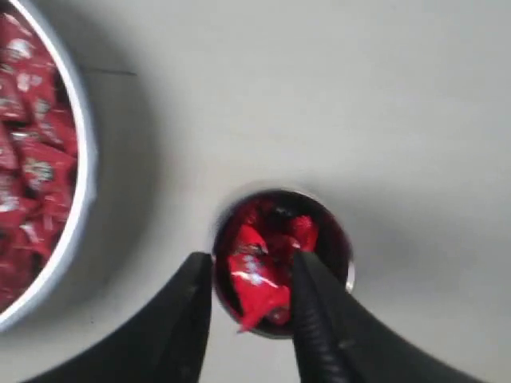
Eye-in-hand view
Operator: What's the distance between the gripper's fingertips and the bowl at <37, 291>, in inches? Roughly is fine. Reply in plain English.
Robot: From the fingertips, the distance to the bowl at <37, 291> comes to 6 in.
